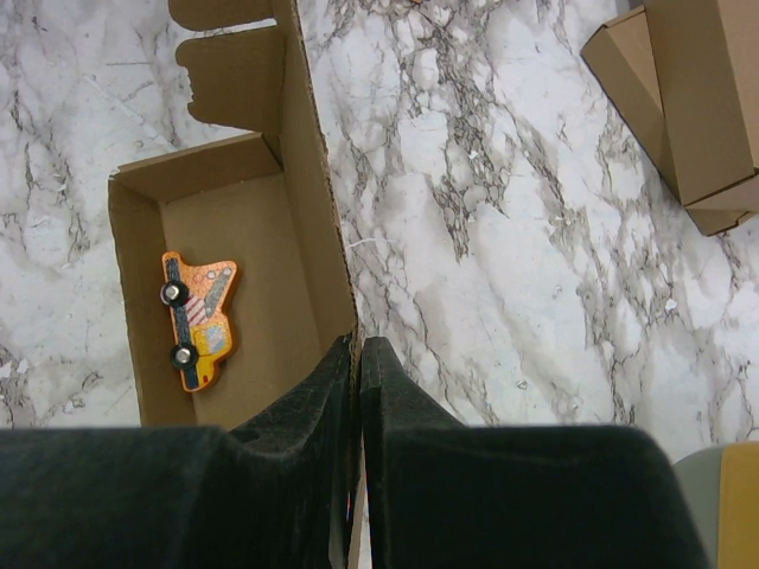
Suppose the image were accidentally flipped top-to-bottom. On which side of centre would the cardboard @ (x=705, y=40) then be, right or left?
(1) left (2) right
2
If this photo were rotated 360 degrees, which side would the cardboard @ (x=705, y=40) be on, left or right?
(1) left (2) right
2
